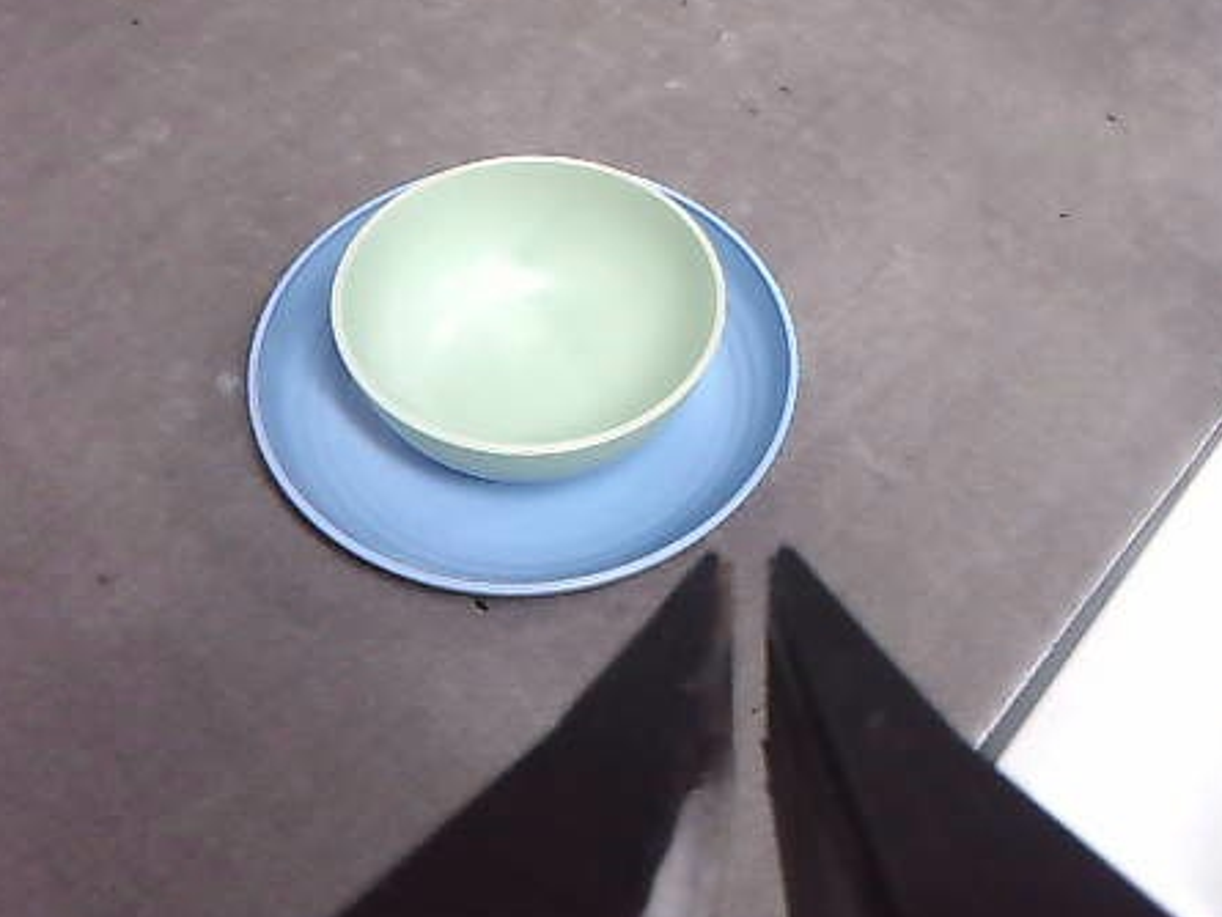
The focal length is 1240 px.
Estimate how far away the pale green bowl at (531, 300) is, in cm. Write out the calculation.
Actual span ~ 13.7 cm
Opposite edges: (402, 435), (652, 184)
Span in the image = sqrt((652 - 402)**2 + (435 - 184)**2) = 354 px
Distance from the camera = focal length * actual span / span in the image = 1240 * 13.7 / 354 = 48.0 cm
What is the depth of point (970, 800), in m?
0.078
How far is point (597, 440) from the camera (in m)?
0.423
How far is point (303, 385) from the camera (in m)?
0.465
